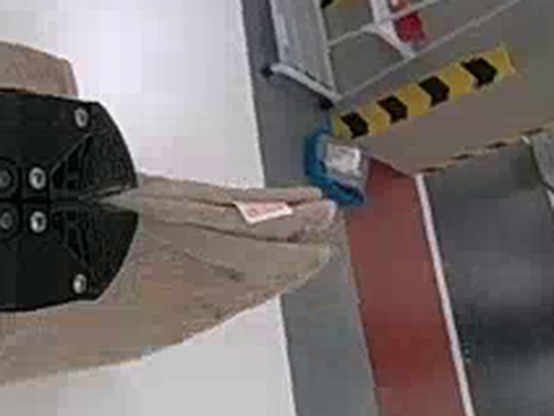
Question: Determine whether point (335, 291) or point (139, 378) is closer to the camera.
Answer: Point (139, 378).

Question: Determine whether point (312, 87) or point (422, 307) is closer to the camera.
Answer: Point (312, 87).

Question: Determine whether point (492, 325) or point (534, 77) is closer to the camera.
Answer: Point (534, 77).

Question: Distance of point (416, 58) from the lens?
Answer: 224 cm.

Question: Roughly how far is point (312, 87) from point (335, 291) in the actual scene?
Answer: 83 cm.

Question: Distance between point (422, 307) and point (534, 77) please
Answer: 124 cm.

Question: Straight-line distance, point (139, 378) to point (492, 325)?
Answer: 343 cm.

